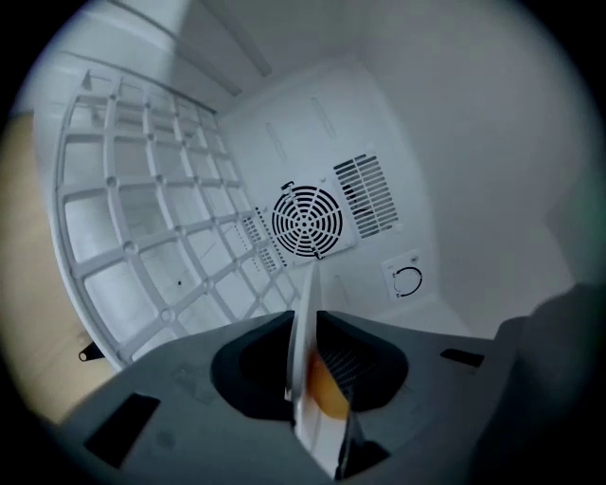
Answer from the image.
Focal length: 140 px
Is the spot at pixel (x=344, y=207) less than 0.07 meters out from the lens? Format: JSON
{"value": false}

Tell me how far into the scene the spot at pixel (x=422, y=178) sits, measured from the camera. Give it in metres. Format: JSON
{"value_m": 0.120}

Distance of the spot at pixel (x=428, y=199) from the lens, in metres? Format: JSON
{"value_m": 0.124}

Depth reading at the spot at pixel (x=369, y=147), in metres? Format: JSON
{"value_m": 0.126}

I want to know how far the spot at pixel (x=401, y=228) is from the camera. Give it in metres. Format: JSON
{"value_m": 0.138}

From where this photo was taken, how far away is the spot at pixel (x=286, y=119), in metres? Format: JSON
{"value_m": 0.134}

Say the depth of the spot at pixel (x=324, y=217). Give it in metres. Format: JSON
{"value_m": 0.151}

